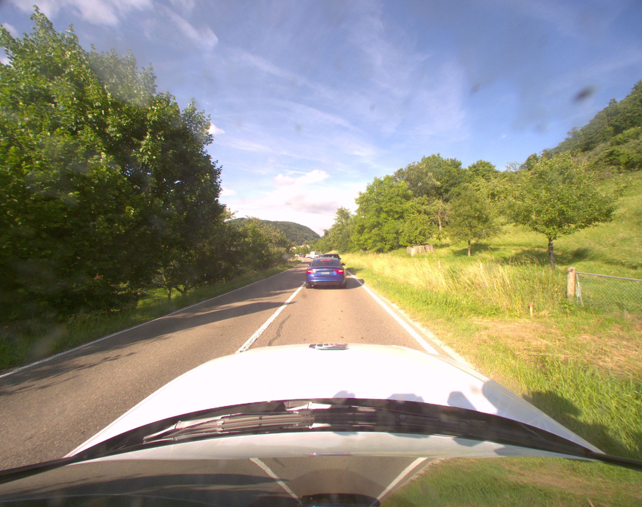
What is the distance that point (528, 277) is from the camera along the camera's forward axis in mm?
7354

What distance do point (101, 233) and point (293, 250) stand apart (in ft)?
127

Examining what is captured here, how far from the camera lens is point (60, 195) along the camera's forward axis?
15.8 feet

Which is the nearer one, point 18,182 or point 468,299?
point 18,182

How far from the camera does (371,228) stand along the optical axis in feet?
115

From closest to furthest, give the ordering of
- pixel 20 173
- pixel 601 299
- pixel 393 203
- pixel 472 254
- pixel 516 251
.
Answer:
pixel 20 173 → pixel 601 299 → pixel 516 251 → pixel 472 254 → pixel 393 203

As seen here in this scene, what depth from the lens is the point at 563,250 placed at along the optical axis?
1465 centimetres

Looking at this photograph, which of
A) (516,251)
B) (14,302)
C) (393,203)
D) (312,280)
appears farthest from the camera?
(393,203)

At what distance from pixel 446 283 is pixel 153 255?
10.1 metres

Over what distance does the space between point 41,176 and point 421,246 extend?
2637cm

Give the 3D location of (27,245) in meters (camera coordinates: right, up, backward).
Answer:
(-5.74, 0.13, -4.63)

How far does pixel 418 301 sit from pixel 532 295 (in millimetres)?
2916

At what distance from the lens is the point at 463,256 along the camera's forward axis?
18914mm

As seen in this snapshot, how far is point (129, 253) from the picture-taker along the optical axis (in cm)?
727

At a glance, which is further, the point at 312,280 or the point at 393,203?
the point at 393,203

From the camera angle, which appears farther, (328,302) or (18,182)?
(328,302)

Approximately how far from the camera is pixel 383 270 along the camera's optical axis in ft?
53.4

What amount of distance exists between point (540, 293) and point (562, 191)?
4.78 meters

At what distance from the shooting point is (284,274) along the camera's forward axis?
19.4m

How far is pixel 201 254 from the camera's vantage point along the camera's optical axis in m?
14.4

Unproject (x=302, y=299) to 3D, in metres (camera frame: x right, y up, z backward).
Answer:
(-0.78, -1.57, -8.06)

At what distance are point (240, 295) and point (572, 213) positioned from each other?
492 inches

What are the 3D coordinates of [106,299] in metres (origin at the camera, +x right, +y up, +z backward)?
(-5.85, -1.25, -6.41)
